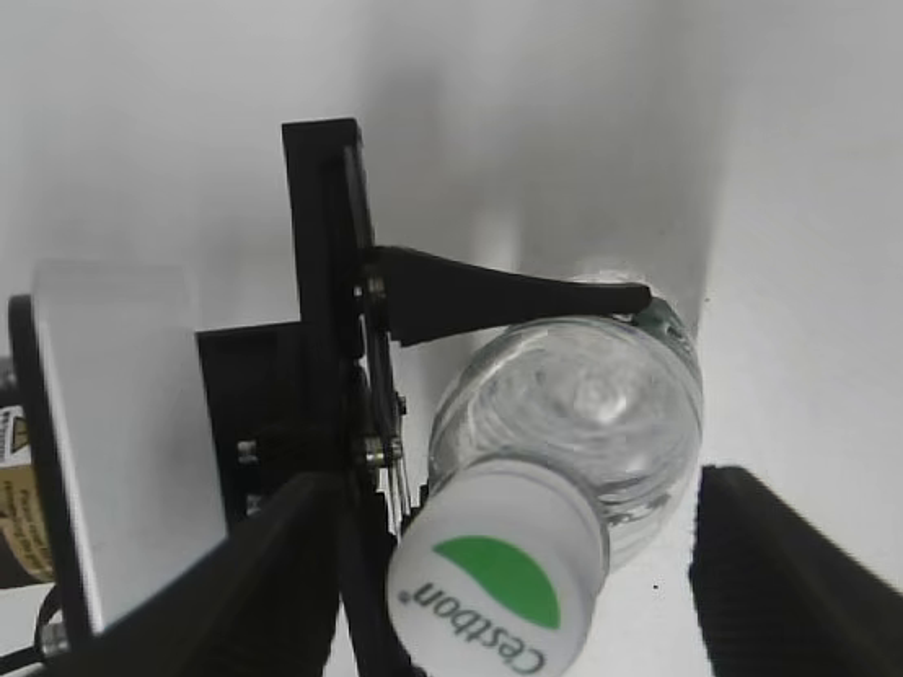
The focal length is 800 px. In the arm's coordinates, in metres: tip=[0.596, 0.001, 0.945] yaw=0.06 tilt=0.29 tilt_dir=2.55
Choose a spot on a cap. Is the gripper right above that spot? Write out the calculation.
Cap: at (497, 570)
Going straight down, the gripper lands at: (517, 529)
Error right in the image ≈ -0.001 m
Error up in the image ≈ -0.003 m
Image right, in the arm's axes = (cos(yaw), sin(yaw)) = (cos(0.06), sin(0.06)) = (0.998, 0.060)
Image up, in the arm's axes = (-sin(yaw), cos(yaw)) = (-0.060, 0.998)
Move = error right × image right + error up × image up = -0.001 × (0.998, 0.060) + (-0.003) × (-0.060, 0.998) = (-0.001, -0.003) m
New position = tip + move = (0.596, 0.001) + (-0.001, -0.003) = (0.595, -0.002) m
Length of the move = √((-0.001)² + (-0.003)²) = 0.003 m
Lined up (within 0.02 m)? 0.003 < 0.02, so yes
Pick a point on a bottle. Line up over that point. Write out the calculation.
Bottle: at (566, 436)
Going straight down, the gripper lands at: (517, 529)
Error right in the image ≈ 0.000 m
Error up in the image ≈ -0.003 m
Image right, in the arm's axes = (cos(yaw), sin(yaw)) = (cos(0.06), sin(0.06)) = (0.998, 0.060)
Image up, in the arm's axes = (-sin(yaw), cos(yaw)) = (-0.060, 0.998)
Move = error right × image right + error up × image up = 0.000 × (0.998, 0.060) + (-0.003) × (-0.060, 0.998) = (0.000, -0.003) m
New position = tip + move = (0.596, 0.001) + (0.000, -0.003) = (0.596, -0.002) m
Length of the move = √(0.000² + (-0.003)²) = 0.003 m
Lined up to begin with (within 0.02 m)? 0.003 < 0.02, so yes
